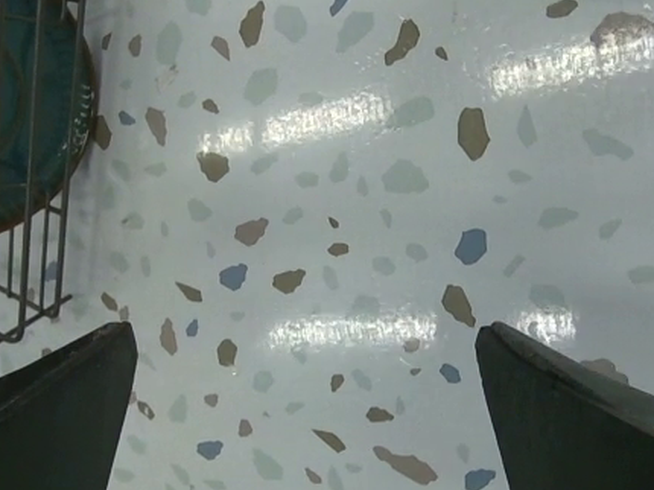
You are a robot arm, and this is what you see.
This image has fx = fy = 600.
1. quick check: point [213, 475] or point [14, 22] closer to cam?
Point [14, 22]
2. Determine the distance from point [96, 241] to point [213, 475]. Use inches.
5.9 inches
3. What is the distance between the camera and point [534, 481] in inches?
4.4 inches
